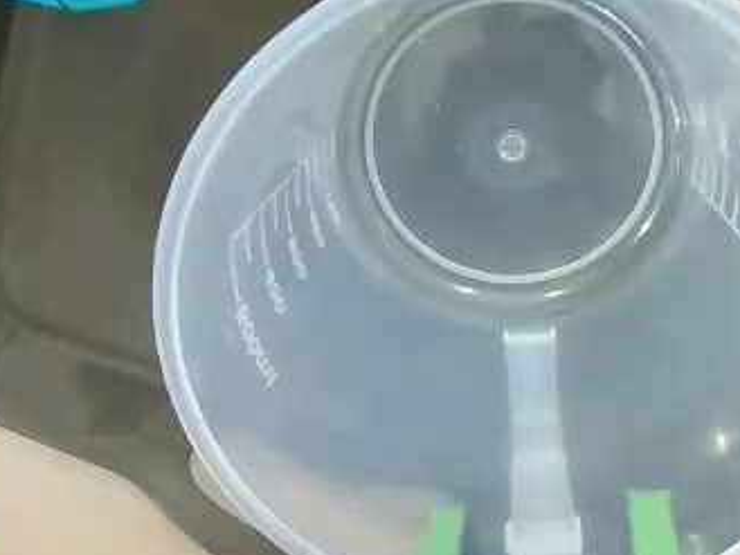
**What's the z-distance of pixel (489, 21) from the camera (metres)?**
approx. 0.187 m

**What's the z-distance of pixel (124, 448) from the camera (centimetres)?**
approx. 23.3 cm

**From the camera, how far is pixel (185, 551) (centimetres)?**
approx. 27.6 cm

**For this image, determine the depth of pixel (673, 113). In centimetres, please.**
approx. 18.1 cm

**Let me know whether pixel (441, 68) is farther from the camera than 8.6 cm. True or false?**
true

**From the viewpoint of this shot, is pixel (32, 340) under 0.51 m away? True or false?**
true

